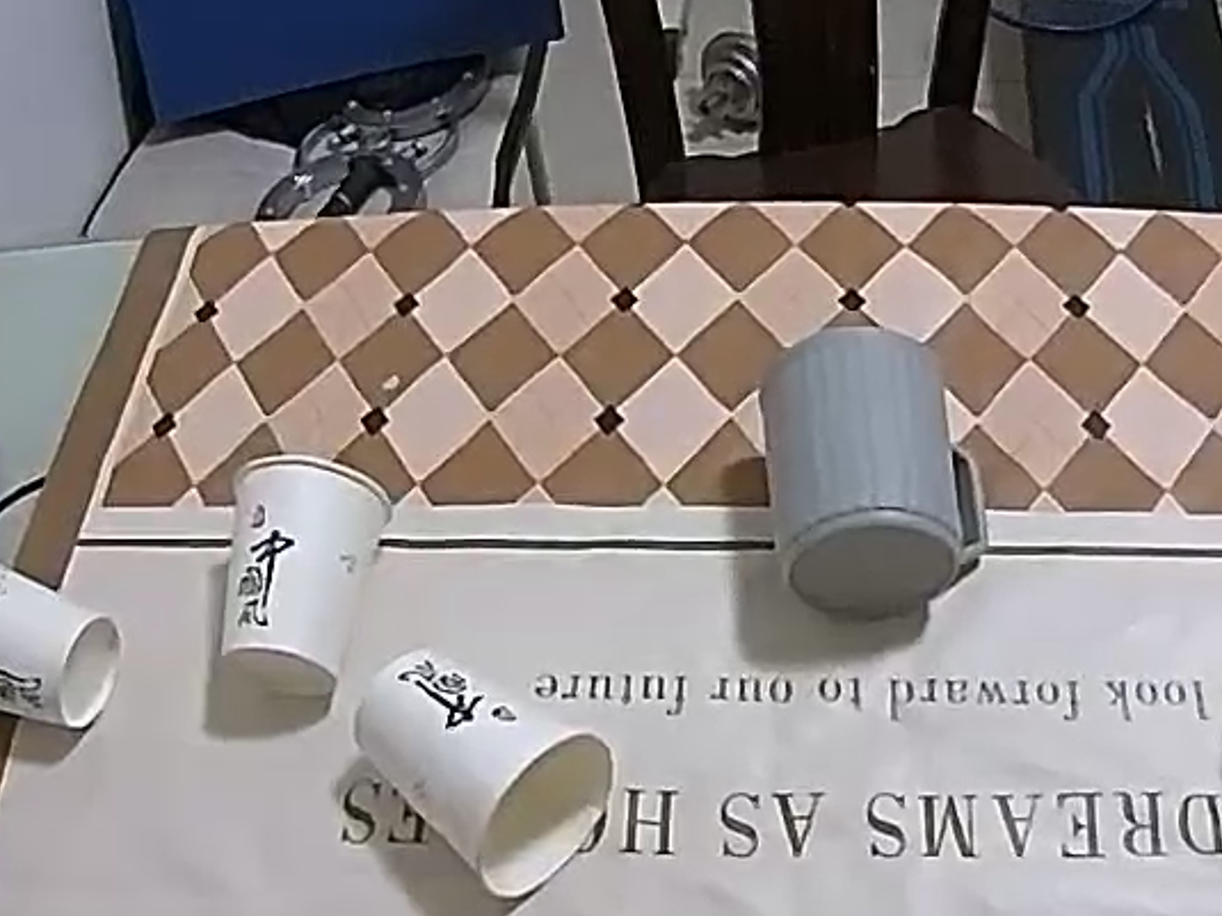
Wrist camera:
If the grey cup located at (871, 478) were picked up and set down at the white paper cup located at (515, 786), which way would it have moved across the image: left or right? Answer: Left.
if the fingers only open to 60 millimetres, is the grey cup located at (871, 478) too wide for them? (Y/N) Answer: Y.
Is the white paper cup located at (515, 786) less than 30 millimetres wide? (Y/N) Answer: N.
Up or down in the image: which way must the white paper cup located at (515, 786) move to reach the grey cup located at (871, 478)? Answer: Up.
